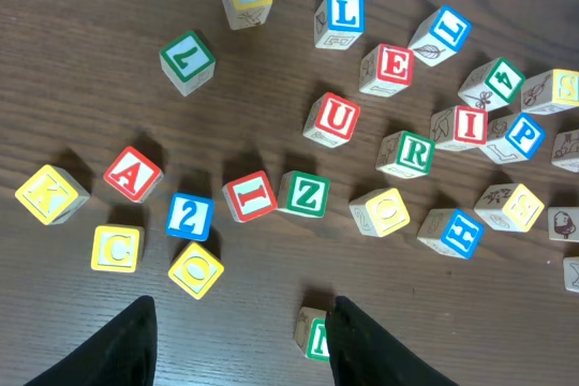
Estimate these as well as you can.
**What's the grasp width for the wooden block at pixel (195, 272)?
Options: 5 mm | 17 mm | 31 mm | 9 mm**
31 mm

**Work out how far the wooden block at pixel (195, 272) is from the camera's viewpoint.
Options: 244 mm | 119 mm | 58 mm**
244 mm

